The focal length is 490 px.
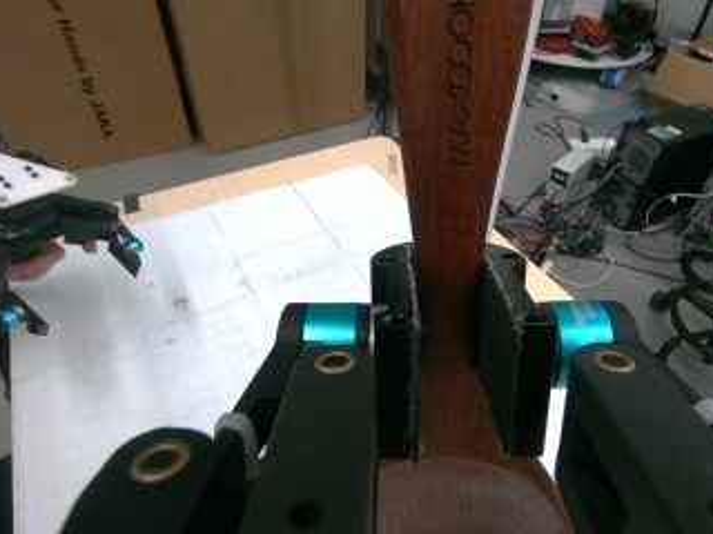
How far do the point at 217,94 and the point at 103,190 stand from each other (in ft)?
1.889

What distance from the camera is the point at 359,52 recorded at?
84.70 inches

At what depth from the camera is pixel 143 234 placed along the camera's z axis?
0.667m

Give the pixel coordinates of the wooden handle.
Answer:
[460,134]

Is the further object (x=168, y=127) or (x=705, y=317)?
(x=168, y=127)

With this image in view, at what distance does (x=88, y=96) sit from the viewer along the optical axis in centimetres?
185.3

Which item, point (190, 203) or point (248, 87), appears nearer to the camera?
point (190, 203)

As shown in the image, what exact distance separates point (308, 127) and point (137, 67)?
724 mm

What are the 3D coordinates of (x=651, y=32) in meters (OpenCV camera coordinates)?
(1.788, -1.427, 2.781)

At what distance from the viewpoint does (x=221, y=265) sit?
621 millimetres

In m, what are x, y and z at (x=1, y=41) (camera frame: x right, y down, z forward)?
(-1.133, -0.726, 1.636)

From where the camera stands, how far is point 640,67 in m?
2.733

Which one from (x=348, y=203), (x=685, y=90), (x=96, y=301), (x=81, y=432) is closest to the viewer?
(x=81, y=432)

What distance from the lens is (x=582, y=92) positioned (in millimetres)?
2570

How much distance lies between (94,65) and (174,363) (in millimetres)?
1705

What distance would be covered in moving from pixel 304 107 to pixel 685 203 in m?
1.562

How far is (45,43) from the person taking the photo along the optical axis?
169.5 cm

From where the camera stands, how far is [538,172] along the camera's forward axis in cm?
200.0
